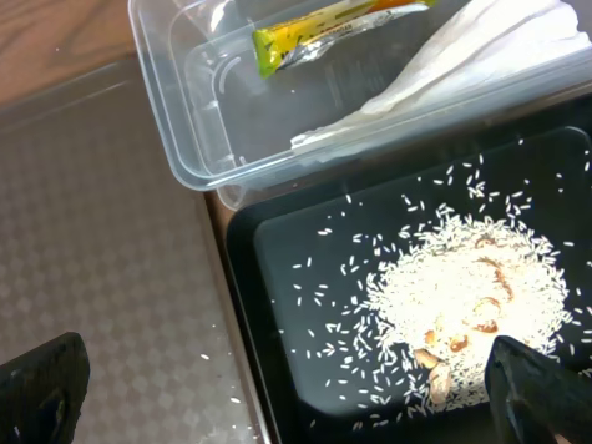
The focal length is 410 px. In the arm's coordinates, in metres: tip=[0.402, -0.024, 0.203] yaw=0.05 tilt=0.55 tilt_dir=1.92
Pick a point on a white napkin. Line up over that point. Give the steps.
White napkin: at (505, 35)
Where the gripper would land: (332, 295)
Offset right in the image ≈ 0.119 m
Offset up in the image ≈ 0.180 m
Image right, in the arm's axes = (cos(yaw), sin(yaw)) = (cos(0.05), sin(0.05)) = (0.999, 0.050)
Image up, in the arm's axes = (-sin(yaw), cos(yaw)) = (-0.050, 0.999)
Move = offset right * image right + offset up * image up = 0.119 * (0.999, 0.050) + 0.180 * (-0.050, 0.999) = (0.110, 0.186) m
Target = tip + move = (0.402, -0.024) + (0.110, 0.186) = (0.512, 0.162) m
Length of the move = sqrt(0.110^2 + 0.186^2) = 0.216 m
Lined up before moving (within 0.02 m)? 0.216 >= 0.02, so no
